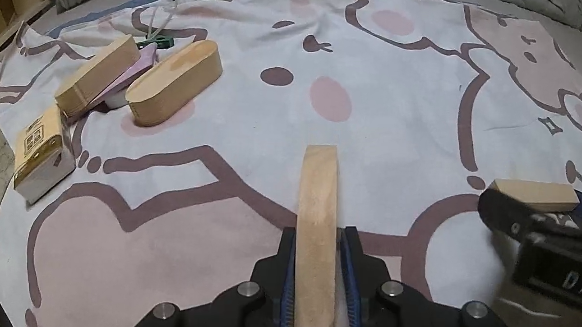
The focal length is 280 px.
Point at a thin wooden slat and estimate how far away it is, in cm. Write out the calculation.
Location: (318, 241)
Edge pixels: (295, 243), (335, 244)
Size in the image = sqrt((335 - 295)^2 + (244 - 243)^2) = 40 px
Physical size: about 1.7 cm
Depth = focal length * physical size / size in the image = 280 * 1.7 / 40 = 11.9 cm
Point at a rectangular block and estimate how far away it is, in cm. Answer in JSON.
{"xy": [95, 78], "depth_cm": 16.4}
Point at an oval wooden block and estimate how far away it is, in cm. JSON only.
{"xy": [176, 83], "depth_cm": 17.2}
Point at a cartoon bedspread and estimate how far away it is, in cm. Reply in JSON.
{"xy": [388, 92], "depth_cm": 19.9}
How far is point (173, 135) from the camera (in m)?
0.16
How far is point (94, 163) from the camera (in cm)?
14.3
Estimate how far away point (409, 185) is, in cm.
14.7
